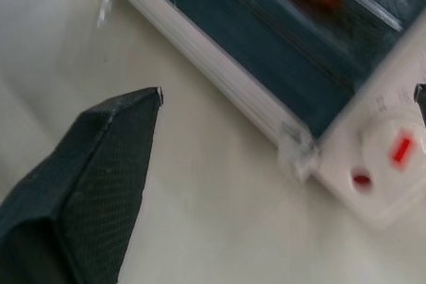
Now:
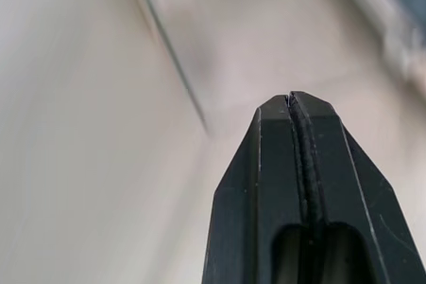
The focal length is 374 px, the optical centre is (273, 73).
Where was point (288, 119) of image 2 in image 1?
on the gripper
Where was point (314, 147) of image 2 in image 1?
on the gripper
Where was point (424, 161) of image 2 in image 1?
[337, 246]
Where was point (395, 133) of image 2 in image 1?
[308, 227]
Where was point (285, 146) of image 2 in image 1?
on the gripper
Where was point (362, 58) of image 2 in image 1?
[267, 163]
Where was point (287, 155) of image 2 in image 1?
on the gripper
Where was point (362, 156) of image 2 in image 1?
on the gripper
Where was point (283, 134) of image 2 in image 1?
on the gripper
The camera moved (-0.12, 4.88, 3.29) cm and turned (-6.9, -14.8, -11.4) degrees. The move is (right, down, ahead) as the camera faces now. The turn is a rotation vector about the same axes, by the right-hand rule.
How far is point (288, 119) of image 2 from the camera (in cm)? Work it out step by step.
Same point in image 1: it moves with the camera, so can't triangulate
Estimated depth ≈ 7.7 cm
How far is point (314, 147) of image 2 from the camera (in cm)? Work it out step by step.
Same point in image 1: it moves with the camera, so can't triangulate
Estimated depth ≈ 6.8 cm
